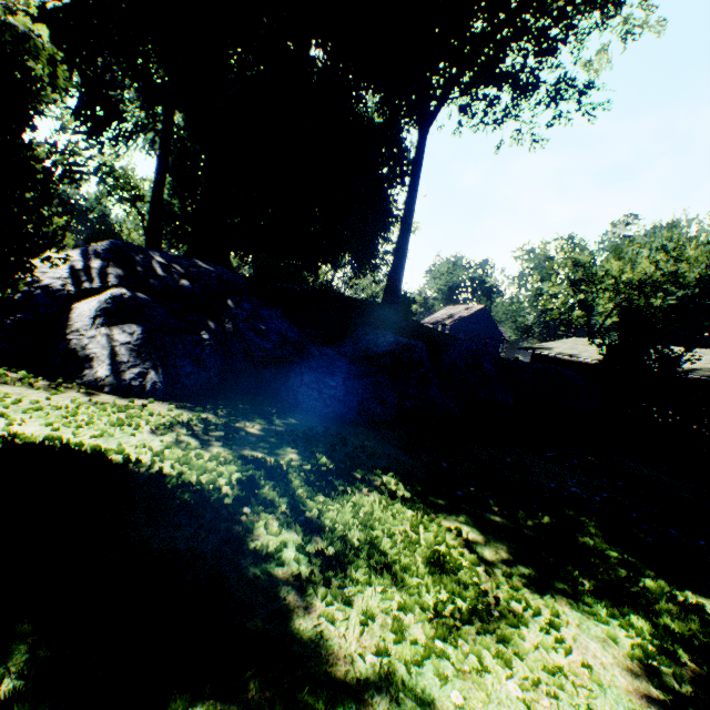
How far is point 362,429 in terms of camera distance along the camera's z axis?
750 cm

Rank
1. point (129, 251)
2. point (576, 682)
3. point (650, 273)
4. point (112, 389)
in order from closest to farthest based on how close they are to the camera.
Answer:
1. point (576, 682)
2. point (112, 389)
3. point (129, 251)
4. point (650, 273)

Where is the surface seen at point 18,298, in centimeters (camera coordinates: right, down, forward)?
(-640, -107, 675)

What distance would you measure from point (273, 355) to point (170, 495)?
460 centimetres

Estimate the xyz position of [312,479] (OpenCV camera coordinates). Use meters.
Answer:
(-0.54, 1.58, 4.51)

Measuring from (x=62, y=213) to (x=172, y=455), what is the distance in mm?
3118

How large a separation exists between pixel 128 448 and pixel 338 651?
3.54 metres

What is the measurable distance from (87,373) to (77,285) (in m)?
2.59

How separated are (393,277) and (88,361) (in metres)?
11.1

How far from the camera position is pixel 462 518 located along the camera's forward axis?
4449mm

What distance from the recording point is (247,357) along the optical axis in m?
7.95

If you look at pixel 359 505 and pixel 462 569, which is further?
pixel 359 505

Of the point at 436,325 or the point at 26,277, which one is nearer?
the point at 26,277

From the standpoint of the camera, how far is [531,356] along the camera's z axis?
3375cm

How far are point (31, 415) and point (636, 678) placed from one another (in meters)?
6.78

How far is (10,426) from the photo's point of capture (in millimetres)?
4332

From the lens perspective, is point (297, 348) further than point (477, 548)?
Yes

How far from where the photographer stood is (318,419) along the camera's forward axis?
7562 mm

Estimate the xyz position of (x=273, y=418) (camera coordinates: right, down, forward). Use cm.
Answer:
(-155, 121, 675)

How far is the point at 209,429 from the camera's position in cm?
559

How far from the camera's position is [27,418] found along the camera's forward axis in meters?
4.64

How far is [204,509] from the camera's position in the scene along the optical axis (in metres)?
3.47

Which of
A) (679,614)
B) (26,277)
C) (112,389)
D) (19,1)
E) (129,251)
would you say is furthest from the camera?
(129,251)
